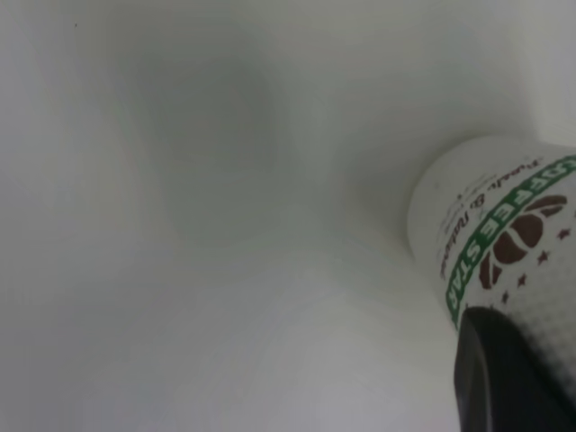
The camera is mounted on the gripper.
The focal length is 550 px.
true distance point (x=217, y=366) to point (x=217, y=225) (cm)	5.9
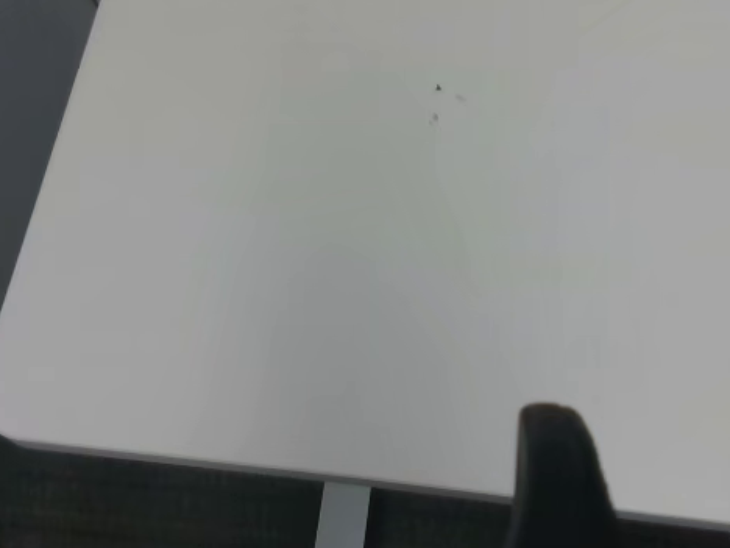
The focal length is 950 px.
true distance point (x=620, y=411) to point (x=702, y=138) (cm)	17.4
